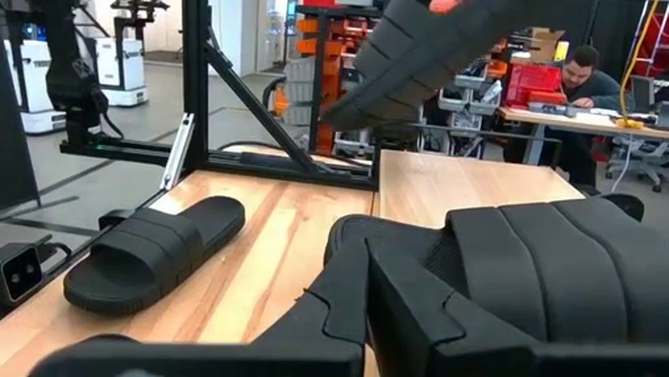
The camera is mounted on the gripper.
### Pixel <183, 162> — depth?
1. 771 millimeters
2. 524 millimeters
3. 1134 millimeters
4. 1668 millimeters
1.

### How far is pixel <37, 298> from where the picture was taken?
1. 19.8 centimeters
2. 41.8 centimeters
2.

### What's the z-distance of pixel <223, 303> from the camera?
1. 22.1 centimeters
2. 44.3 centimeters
2.

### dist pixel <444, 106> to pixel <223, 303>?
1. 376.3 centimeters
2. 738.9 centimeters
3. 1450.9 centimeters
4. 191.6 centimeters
4.

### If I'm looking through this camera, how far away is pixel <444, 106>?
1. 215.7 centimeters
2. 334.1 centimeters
1.

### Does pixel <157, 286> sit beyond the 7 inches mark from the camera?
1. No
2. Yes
2.

